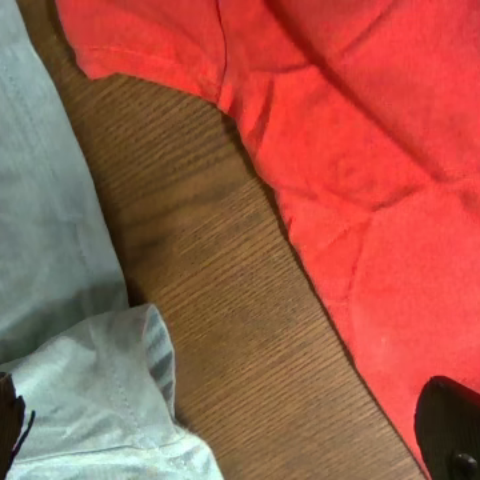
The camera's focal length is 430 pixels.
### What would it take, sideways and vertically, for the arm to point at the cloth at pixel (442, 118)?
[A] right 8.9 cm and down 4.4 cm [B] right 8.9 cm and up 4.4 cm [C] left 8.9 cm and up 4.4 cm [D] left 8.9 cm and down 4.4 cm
[B]

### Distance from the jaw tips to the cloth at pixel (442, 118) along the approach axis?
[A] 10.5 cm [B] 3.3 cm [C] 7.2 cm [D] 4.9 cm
[A]

